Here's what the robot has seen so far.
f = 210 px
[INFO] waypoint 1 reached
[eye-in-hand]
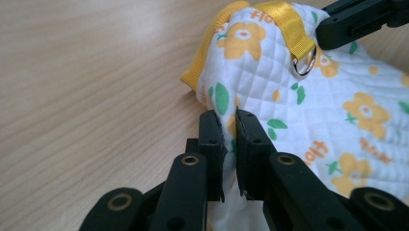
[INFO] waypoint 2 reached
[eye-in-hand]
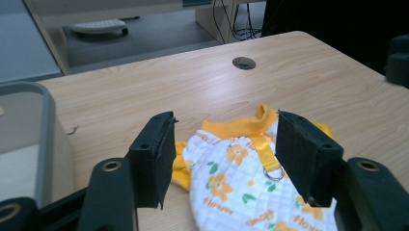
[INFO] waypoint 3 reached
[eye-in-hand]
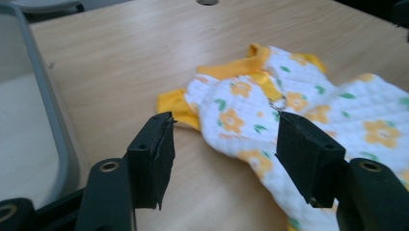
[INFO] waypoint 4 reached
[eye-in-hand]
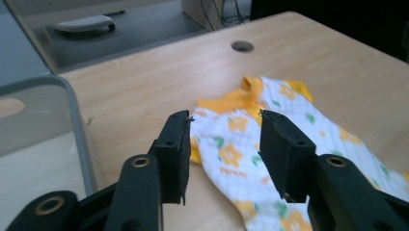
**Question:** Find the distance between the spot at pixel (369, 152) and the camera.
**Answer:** 9.8 inches

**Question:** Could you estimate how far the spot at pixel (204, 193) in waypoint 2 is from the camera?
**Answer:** 8.4 inches

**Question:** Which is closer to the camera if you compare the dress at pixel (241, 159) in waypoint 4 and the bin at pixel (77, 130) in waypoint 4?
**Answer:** The bin

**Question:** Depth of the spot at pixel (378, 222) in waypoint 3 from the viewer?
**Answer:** 1.8 inches

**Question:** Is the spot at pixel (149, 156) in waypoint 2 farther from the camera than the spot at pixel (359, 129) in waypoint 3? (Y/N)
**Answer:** N

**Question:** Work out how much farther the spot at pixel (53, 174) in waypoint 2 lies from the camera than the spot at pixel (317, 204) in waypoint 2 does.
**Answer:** 3.6 inches

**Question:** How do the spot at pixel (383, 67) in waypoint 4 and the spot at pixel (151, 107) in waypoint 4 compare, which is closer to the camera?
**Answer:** The spot at pixel (151, 107) in waypoint 4

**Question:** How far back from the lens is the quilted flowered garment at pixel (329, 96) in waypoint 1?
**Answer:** 4.7 inches

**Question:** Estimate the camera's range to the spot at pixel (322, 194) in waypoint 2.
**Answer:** 2.9 inches

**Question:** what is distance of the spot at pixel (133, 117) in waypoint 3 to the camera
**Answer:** 9.4 inches

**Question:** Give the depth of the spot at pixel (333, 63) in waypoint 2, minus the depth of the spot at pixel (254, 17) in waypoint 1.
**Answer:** 13.6 inches

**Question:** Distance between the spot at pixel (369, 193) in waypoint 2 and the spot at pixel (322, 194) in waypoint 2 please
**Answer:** 0.9 inches

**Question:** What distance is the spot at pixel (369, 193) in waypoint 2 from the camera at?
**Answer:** 2.1 inches

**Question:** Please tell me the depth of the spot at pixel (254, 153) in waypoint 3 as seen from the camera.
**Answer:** 6.7 inches

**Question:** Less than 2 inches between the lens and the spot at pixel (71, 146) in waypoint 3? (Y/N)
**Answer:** N

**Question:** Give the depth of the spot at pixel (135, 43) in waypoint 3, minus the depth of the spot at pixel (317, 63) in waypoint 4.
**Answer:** -2.8 inches

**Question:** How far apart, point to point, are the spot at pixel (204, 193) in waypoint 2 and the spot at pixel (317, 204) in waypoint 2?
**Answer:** 6.0 inches

